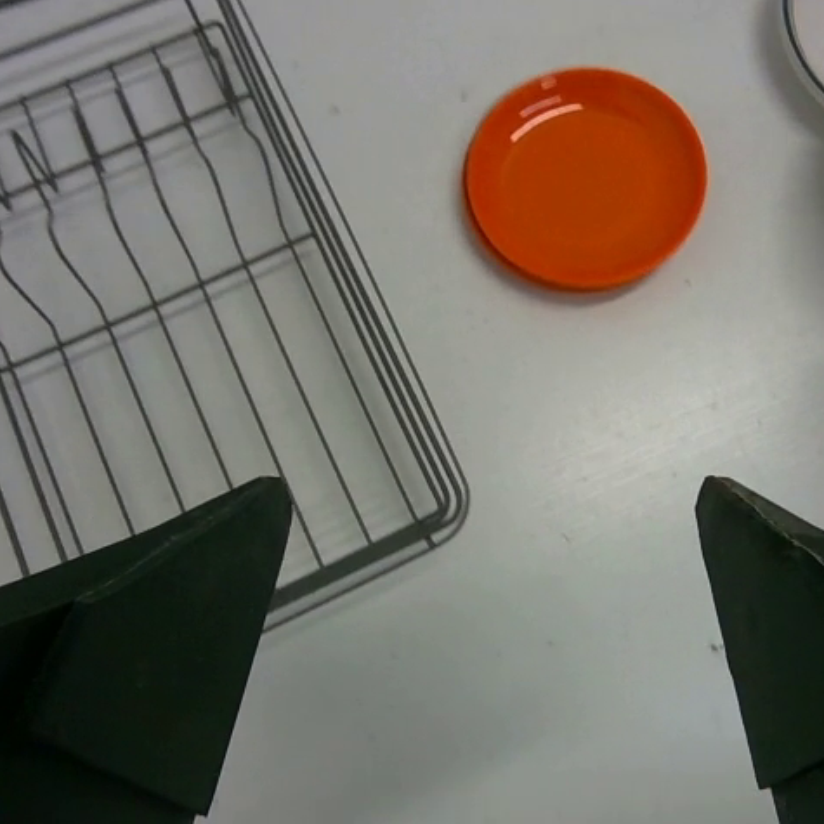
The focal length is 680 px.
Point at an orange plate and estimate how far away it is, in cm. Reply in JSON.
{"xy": [585, 172], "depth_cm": 44.3}
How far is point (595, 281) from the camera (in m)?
0.414
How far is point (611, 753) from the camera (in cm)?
38.5
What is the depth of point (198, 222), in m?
0.438
